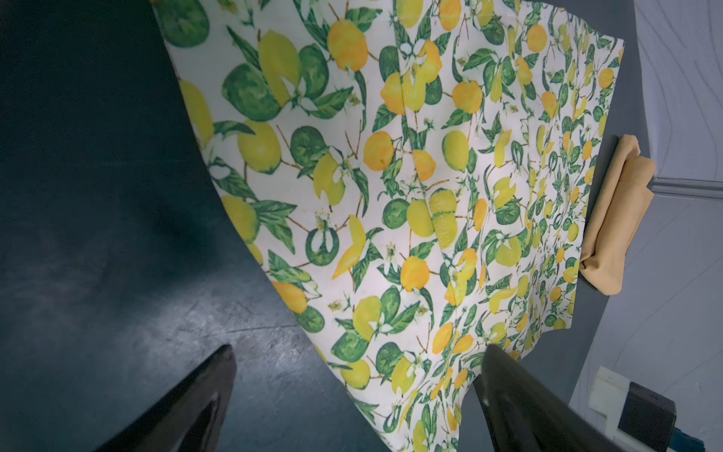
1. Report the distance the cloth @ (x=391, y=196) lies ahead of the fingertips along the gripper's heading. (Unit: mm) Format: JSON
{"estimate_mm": 81}
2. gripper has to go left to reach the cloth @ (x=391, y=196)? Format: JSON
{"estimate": false}
